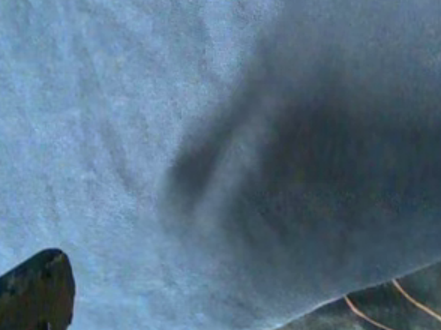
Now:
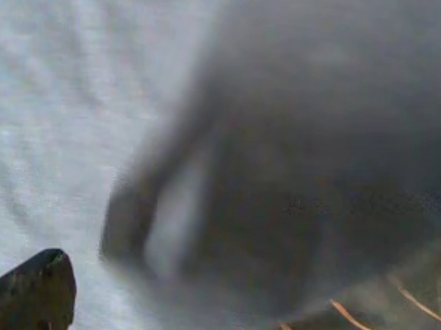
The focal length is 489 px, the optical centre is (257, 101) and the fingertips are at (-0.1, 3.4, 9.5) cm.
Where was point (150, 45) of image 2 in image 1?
[273, 36]
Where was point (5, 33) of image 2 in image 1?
[128, 13]
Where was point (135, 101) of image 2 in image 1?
[254, 83]
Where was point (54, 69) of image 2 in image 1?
[176, 49]
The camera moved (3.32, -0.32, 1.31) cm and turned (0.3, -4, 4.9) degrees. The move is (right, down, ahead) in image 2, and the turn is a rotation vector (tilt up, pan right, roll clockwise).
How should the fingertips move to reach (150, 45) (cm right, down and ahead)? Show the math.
Same point in image 1: (273, 36)
Lens distortion: small
With the camera's turn undone = (273, 36) rotated by (-0.3, 4, -4.9) degrees = (302, 36)
Shift in x = 302 - 150 = 152 px
Pixels from centre = 302 - 257 = 45 px
Depth = (focal length · move right - pixels from centre · move ahead) / shift = (489 · 3.32 - 45 · 1.31) / 152 = (1623.48 - 58.95) / 152 = 1564.53 / 152 = 10.3 cm
Right of the camera = (x - centre x) · depth / focal length = (150 - 257) · 10.3 / 489 = -2.3 cm
Down from the camera = (y - centre y) · depth / focal length = (45 - 101) · 10.3 / 489 = -1.2 cm
Offset = (right, down, depth) - fingertips = (-2.3, -1.2, 10.3) - (-0.1, 3.4, 9.5) = (-2.2, -4.6, 0.8) cm
Between the fingers? no
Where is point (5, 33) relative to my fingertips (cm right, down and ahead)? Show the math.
Same point in image 1: (128, 13)
Lens distortion: small
With the camera's turn undone = (128, 13) rotated by (-0.3, 4, -4.9) degrees = (157, 27)
Shift in x = 157 - 5 = 152 px
Pixels from centre = 157 - 257 = -100 px
Depth = (focal length · move right - pixels from centre · move ahead) / shift = (489 · 3.32 - (-100) · 1.31) / 152 = (1623.48 - (-131)) / 152 = 1754.48 / 152 = 11.5 cm
Right of the camera = (x - centre x) · depth / focal length = (5 - 257) · 11.5 / 489 = -5.9 cm
Down from the camera = (y - centre y) · depth / focal length = (33 - 101) · 11.5 / 489 = -1.6 cm
Offset = (right, down, depth) - fingertips = (-5.9, -1.6, 11.5) - (-0.1, 3.4, 9.5) = (-5.8, -5.0, 2.0) cm
Between the fingers? no
